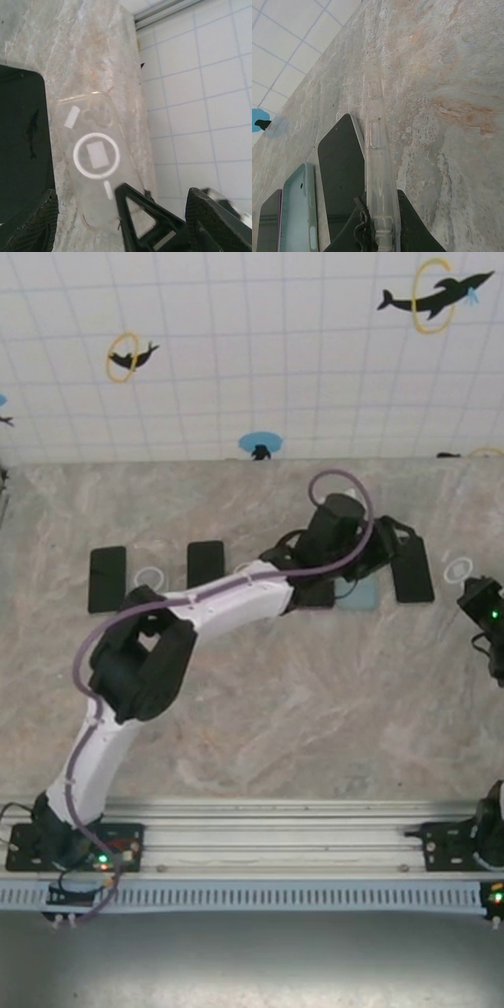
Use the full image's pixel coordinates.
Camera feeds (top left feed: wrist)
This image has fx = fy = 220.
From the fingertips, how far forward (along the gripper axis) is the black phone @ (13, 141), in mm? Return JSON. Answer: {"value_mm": 105}
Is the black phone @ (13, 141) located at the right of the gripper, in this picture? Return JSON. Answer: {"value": false}
